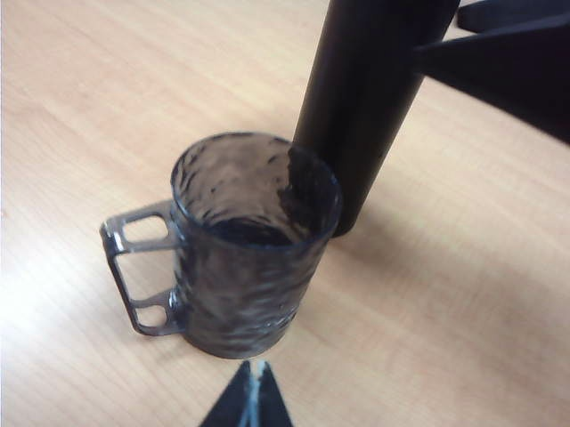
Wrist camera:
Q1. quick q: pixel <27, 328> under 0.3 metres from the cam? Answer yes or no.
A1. yes

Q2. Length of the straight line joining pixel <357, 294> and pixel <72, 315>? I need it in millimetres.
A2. roughly 169 millimetres

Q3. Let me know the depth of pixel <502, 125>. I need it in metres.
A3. roughly 0.496 metres

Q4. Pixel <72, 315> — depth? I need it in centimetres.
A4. roughly 21.8 centimetres

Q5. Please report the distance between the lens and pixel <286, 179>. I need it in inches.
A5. roughly 8.4 inches

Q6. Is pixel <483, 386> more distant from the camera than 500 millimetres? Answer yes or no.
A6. no

